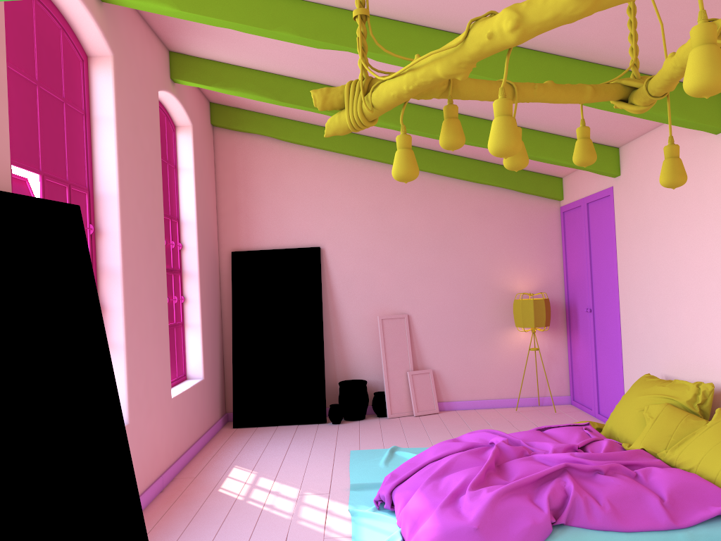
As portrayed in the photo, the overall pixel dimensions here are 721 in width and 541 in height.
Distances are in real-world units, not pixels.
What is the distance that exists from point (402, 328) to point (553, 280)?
81.5 inches

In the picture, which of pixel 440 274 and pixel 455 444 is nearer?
pixel 455 444

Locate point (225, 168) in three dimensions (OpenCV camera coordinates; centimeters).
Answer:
(-176, -142, 815)

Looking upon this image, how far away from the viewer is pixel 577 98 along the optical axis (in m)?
2.65

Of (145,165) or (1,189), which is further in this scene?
(145,165)

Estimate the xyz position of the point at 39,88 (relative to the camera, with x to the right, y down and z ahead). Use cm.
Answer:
(-207, -122, 403)

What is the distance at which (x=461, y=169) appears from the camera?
26.4 feet

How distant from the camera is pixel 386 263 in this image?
8.14 metres

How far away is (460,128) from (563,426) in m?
3.68

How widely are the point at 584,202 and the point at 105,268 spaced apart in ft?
17.4

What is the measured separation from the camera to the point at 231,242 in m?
8.14

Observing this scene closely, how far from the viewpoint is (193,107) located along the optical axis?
23.5 feet

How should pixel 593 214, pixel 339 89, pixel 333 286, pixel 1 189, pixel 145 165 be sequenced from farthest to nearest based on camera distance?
pixel 333 286 → pixel 593 214 → pixel 145 165 → pixel 1 189 → pixel 339 89

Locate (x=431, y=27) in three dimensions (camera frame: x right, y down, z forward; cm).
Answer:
(51, -179, 446)

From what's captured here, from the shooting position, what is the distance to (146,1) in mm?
4476

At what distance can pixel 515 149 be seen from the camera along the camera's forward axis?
6.05ft

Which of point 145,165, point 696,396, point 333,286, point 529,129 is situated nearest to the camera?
point 696,396

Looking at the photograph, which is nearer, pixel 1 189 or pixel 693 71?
pixel 693 71

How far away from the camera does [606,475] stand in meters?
3.83

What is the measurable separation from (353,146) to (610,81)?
5.49 m

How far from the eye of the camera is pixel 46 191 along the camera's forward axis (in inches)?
159

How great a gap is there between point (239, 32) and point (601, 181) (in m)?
4.06

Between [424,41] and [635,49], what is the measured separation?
202cm
